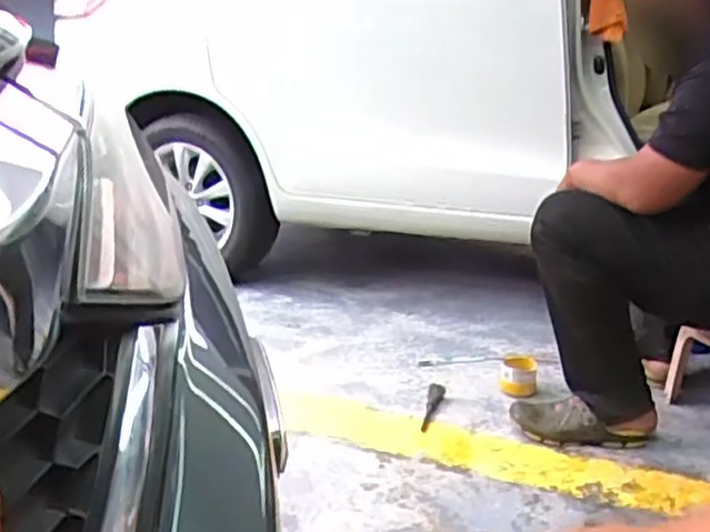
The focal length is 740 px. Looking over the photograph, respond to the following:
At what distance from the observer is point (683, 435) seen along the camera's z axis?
1.523m

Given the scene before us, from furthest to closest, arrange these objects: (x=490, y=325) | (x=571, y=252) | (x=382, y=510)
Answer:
(x=490, y=325) > (x=571, y=252) > (x=382, y=510)

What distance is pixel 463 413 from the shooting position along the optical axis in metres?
1.630

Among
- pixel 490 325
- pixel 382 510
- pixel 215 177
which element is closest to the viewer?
pixel 382 510

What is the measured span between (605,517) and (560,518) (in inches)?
3.21

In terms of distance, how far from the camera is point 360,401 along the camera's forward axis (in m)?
1.684

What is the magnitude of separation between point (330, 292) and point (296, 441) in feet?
3.176

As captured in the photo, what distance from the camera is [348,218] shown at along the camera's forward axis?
8.163 ft

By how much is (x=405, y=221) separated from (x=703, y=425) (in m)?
1.123

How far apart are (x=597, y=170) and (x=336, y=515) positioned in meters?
0.829

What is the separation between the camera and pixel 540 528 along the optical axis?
4.034ft

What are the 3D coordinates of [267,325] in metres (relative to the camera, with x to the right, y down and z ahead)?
(-0.251, 0.172, 2.139)

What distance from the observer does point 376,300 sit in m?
2.356

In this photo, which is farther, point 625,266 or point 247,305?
point 247,305

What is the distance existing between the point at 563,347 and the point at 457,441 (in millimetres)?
310

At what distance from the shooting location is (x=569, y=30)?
177.4 centimetres

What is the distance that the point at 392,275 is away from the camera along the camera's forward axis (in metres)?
2.427

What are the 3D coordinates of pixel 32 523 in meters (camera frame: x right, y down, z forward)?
(-0.133, 0.107, 0.314)

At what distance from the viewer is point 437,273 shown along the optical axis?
7.974 ft

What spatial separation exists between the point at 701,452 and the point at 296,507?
32.50 inches

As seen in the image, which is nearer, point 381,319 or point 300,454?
point 300,454

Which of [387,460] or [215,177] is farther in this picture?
[215,177]

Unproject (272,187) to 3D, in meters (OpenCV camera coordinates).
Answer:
(-0.261, -0.251, 2.372)
